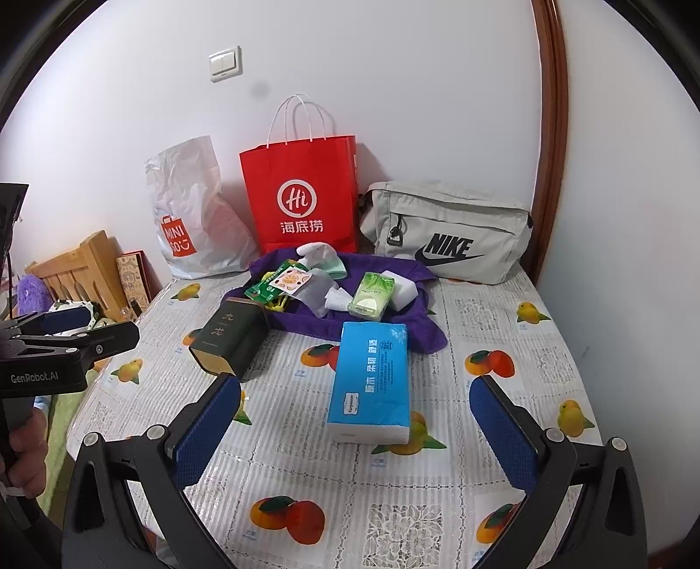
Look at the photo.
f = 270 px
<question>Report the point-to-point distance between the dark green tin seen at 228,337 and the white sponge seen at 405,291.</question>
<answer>A straight line from the dark green tin seen at 228,337 to the white sponge seen at 405,291 would be 28.3 cm long.</answer>
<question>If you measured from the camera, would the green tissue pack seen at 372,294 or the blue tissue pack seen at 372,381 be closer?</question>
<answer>From the camera's viewpoint, the closer of the green tissue pack seen at 372,294 and the blue tissue pack seen at 372,381 is the blue tissue pack.</answer>
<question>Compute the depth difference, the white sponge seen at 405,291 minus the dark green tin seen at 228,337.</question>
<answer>Depth-wise, the white sponge seen at 405,291 exceeds the dark green tin seen at 228,337 by 8.6 cm.</answer>
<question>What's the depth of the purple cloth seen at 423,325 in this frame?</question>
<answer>The distance between the camera and the purple cloth seen at 423,325 comes out to 39.1 cm.</answer>
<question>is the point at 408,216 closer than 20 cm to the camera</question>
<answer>no</answer>
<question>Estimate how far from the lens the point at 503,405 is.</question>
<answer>In this image, the depth of the point at 503,405 is roughly 8.1 cm.</answer>
